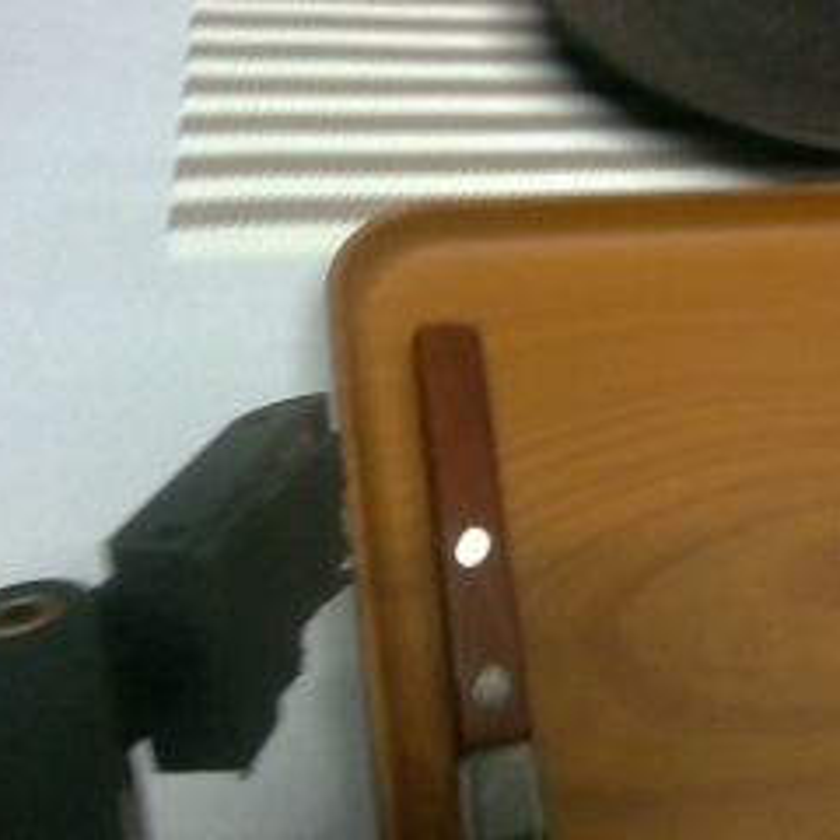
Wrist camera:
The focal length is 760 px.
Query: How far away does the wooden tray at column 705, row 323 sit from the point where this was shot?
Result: I'd estimate 20.5 centimeters.
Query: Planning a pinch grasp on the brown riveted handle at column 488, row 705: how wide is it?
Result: 1.4 centimeters, roughly.
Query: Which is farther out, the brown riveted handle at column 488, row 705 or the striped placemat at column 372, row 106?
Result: Looks like the striped placemat.
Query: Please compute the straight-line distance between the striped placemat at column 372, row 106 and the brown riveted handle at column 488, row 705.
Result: I get 20.5 centimeters.
